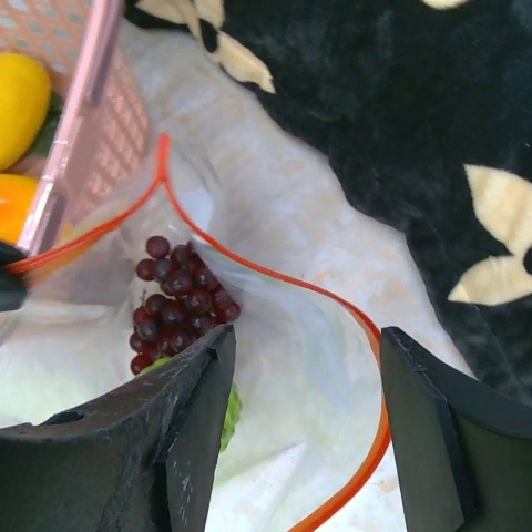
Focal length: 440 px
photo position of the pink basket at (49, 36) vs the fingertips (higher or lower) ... higher
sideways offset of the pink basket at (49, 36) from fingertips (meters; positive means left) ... 0.23
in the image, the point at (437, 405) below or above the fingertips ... below
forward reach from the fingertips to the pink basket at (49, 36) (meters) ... 0.31
